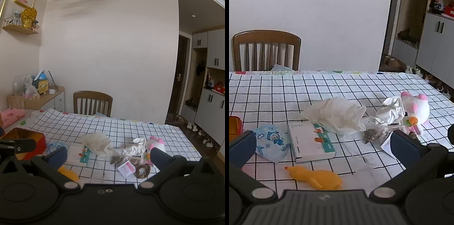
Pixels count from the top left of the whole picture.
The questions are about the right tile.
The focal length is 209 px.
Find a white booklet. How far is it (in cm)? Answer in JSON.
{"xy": [311, 142], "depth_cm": 43.8}
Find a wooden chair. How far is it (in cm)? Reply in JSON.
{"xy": [266, 50], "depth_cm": 135.3}
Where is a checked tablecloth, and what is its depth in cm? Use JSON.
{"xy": [270, 97], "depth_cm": 62.3}
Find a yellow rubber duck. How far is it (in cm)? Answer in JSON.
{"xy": [316, 177], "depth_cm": 34.9}
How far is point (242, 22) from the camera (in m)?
1.274
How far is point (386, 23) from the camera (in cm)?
158.4
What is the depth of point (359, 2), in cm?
144.4
